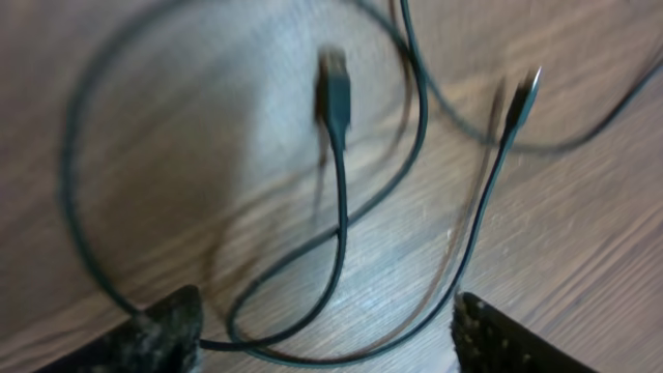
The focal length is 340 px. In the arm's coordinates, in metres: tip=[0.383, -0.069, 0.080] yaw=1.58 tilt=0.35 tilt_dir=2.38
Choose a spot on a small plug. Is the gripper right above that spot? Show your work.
Small plug: pixel (335, 104)
Where the gripper would land: (290, 217)
Error right in the picture: about 0.021 m
Error up in the picture: about 0.059 m
Picture right, in the arm's axes = (cos(yaw), sin(yaw)) = (cos(1.58), sin(1.58)) = (-0.009, 1.000)
Picture up, in the arm's axes = (-sin(yaw), cos(yaw)) = (-1.000, -0.009)
Move = error right * picture right + error up * picture up = 0.021 * (-0.009, 1.000) + 0.059 * (-1.000, -0.009) = (-0.059, 0.020) m
Target = tip + move = (0.383, -0.069) + (-0.059, 0.020) = (0.324, -0.049) m
Length of the move = sqrt((-0.059)^2 + 0.020^2) = 0.062 m
Lined up (within 0.02 m)? 0.062 >= 0.02, so no
